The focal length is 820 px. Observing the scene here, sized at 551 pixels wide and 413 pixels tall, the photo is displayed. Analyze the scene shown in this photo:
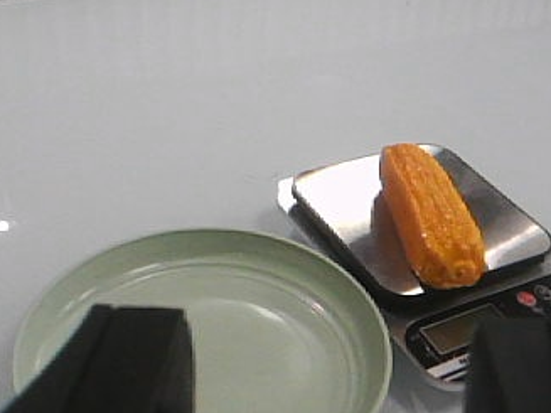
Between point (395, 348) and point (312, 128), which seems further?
point (312, 128)

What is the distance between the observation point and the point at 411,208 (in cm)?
49.0

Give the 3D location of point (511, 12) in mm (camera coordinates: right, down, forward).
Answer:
(279, -229, 953)

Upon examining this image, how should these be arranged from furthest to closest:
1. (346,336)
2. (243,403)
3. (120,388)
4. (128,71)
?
(128,71) > (346,336) > (243,403) > (120,388)

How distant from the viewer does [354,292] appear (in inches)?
19.30

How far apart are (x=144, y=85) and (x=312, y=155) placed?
0.181m

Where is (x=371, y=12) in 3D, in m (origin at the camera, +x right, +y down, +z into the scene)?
(0.109, -0.220, 0.924)

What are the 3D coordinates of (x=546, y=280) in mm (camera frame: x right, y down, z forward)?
(172, 47, 516)

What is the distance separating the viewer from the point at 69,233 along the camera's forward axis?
0.570 meters

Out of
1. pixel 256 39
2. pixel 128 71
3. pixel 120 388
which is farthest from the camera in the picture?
pixel 256 39

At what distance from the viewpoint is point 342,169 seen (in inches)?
22.85

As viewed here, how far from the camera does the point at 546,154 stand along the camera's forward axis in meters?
0.692

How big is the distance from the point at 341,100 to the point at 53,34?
0.970 feet

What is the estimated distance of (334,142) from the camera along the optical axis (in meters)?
0.690

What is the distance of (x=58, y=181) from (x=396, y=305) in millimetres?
279

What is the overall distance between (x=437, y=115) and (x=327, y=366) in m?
0.340

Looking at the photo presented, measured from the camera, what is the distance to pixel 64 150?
0.655 m

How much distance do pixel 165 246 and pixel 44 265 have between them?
8.0cm

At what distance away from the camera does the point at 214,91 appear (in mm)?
749

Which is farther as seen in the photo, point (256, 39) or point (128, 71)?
point (256, 39)

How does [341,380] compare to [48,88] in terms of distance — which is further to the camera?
[48,88]

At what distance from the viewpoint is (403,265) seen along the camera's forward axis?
0.498 m

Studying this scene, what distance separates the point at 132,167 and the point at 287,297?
0.192 m
